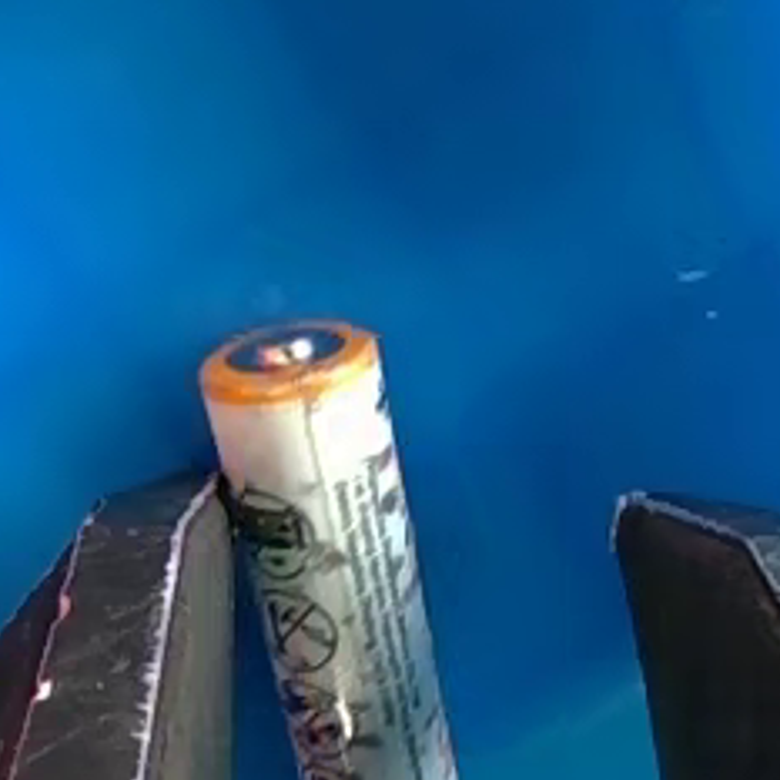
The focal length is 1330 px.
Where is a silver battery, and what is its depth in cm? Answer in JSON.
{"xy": [296, 400], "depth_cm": 10.1}
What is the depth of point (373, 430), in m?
0.105
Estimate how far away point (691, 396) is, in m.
0.123
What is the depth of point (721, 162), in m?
0.115
